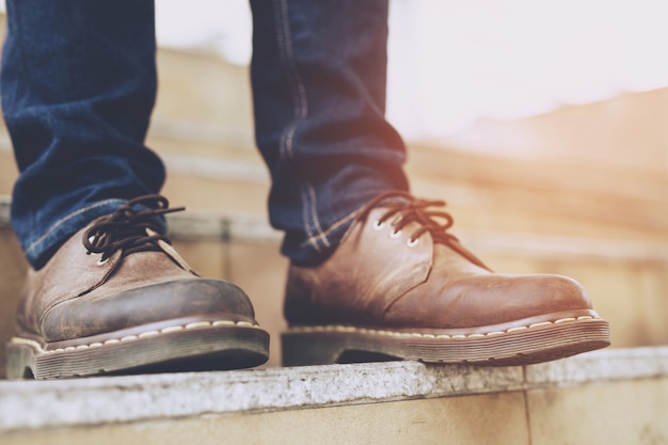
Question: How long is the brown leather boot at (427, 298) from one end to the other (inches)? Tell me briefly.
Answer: Approximately 10.9in.

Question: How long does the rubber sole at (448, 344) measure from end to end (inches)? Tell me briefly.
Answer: Roughly 10.5in at its longest.

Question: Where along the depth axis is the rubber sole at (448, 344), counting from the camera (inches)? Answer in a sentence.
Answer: I'd estimate 31.7in.

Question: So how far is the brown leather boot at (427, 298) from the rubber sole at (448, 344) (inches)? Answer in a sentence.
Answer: They're about 1.8in apart.

